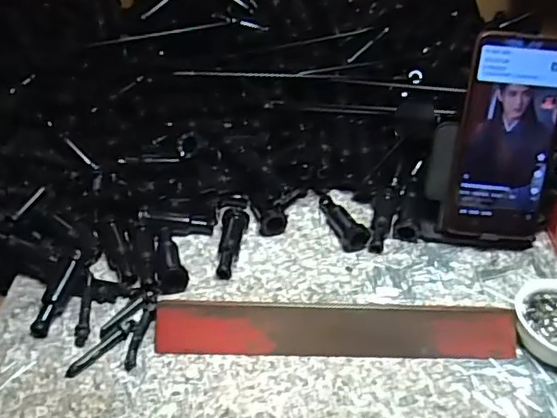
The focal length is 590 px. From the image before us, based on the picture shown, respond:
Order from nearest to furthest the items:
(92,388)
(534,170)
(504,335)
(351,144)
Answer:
(92,388)
(504,335)
(534,170)
(351,144)

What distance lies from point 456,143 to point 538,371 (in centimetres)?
19.2

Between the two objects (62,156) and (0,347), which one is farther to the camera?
(62,156)

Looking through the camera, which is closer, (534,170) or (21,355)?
(21,355)

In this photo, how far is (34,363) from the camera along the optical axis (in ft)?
1.339

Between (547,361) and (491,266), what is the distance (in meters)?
0.106

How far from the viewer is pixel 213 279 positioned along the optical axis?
1.579 feet

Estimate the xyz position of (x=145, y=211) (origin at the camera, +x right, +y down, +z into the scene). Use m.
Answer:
(-0.115, 0.002, 0.506)

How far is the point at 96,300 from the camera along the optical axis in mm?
450

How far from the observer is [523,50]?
477 mm

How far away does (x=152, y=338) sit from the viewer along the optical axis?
430 mm

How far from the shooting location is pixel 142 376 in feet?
1.329

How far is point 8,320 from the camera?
438mm

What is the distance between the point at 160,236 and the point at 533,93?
33.3cm

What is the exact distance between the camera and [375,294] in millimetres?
479

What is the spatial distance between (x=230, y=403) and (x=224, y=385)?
1.5 centimetres

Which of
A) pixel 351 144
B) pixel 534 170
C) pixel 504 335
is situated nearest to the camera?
pixel 504 335

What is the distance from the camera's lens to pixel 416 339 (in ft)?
1.404

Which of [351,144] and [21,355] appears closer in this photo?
[21,355]

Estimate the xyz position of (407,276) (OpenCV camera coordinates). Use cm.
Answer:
(10.8, 5.7, 49.7)

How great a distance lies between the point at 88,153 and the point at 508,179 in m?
0.387

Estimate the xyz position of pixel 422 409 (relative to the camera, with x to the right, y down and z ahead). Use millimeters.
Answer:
(97, 135, 398)

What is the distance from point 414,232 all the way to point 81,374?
0.974ft
